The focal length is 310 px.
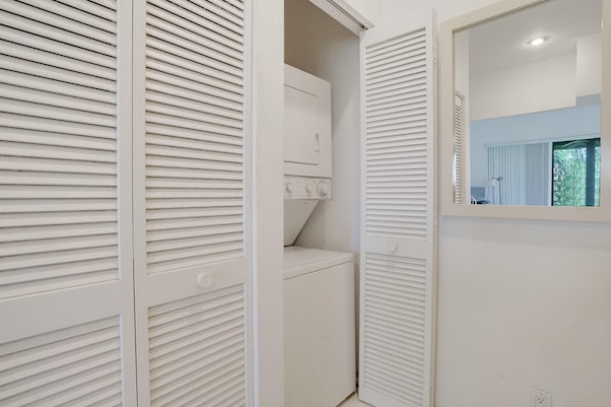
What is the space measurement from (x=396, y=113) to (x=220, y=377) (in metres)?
1.51

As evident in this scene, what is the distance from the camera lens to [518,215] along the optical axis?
146cm

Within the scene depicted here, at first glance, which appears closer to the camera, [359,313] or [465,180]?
[465,180]

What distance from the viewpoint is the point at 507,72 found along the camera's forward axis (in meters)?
1.53

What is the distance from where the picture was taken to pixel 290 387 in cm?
155

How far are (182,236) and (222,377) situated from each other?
1.64 ft

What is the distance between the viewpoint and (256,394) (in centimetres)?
115

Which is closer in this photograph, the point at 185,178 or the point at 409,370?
the point at 185,178

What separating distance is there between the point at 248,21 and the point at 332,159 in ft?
4.01

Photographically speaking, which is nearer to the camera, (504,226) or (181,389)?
(181,389)

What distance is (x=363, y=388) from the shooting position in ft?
6.21

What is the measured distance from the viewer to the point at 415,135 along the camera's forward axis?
168 centimetres

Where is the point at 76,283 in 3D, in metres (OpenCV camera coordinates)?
(-0.54, 0.19, 0.75)

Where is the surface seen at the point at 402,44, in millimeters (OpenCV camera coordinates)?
(540, -886, 1713)

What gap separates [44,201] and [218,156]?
465mm

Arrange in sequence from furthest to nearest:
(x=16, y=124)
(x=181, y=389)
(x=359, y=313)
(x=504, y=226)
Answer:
(x=359, y=313) > (x=504, y=226) > (x=181, y=389) > (x=16, y=124)

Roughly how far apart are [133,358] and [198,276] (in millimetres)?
260

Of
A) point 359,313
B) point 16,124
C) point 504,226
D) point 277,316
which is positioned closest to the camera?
point 16,124

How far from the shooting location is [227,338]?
3.51ft

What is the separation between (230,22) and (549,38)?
4.69 feet

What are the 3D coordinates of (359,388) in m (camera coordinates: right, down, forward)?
(0.33, 1.13, 1.91)

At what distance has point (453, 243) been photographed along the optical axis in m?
1.69

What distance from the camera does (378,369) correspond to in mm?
1842
